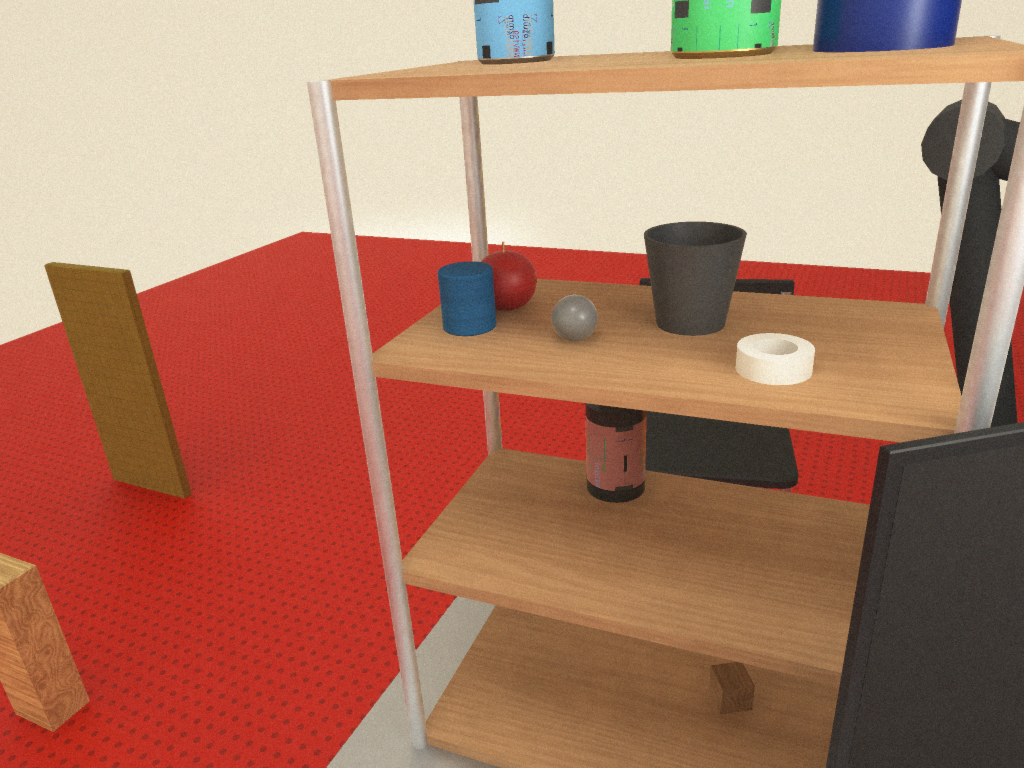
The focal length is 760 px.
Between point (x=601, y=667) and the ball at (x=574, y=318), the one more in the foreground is the ball at (x=574, y=318).
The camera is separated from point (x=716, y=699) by 0.840 meters.
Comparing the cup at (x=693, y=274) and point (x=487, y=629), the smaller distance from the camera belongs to the cup at (x=693, y=274).
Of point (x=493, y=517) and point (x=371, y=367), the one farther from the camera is point (x=493, y=517).
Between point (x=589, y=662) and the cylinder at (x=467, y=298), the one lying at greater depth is point (x=589, y=662).
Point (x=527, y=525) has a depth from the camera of 0.793 meters.
